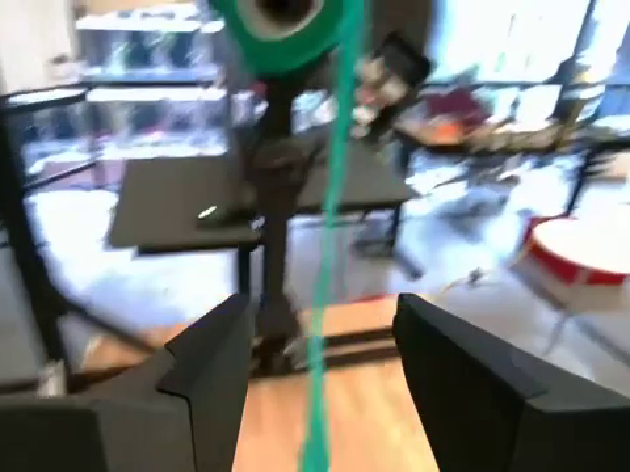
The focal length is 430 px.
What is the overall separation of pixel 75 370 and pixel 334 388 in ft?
1.48

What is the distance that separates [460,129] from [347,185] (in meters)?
1.50

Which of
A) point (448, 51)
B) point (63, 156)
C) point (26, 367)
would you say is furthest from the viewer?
point (448, 51)

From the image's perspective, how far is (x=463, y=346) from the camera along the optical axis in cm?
7.6

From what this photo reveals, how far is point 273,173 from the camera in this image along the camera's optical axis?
58.8 cm

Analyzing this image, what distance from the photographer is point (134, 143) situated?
3221mm

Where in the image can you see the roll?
(280, 24)

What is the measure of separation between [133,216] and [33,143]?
266.2 cm

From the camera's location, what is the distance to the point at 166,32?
9.554 feet

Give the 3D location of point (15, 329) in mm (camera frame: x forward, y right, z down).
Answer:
(1808, -1359, 426)

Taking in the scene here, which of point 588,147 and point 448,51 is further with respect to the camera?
point 448,51

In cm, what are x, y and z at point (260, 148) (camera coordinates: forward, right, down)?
(57.6, -7.5, -12.0)

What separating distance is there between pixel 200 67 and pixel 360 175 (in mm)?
2376

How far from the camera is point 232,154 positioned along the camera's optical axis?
128.8 centimetres

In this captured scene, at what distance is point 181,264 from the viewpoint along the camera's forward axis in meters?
2.48

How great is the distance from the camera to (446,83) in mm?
3665

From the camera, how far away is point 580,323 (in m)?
2.26
